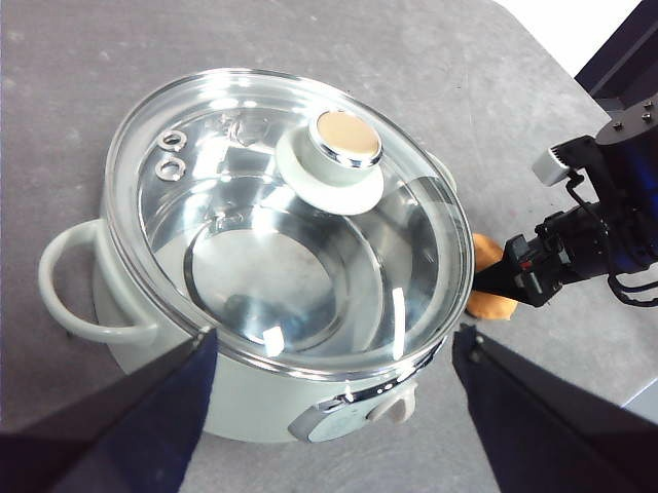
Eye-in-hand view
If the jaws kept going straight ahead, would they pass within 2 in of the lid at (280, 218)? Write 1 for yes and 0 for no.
0

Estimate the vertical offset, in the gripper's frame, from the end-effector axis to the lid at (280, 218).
Down by 2.0 in.

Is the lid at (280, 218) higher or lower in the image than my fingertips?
Higher.

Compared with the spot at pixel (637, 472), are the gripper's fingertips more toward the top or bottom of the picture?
Top.

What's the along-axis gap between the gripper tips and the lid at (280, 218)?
Roughly 11.2 in.

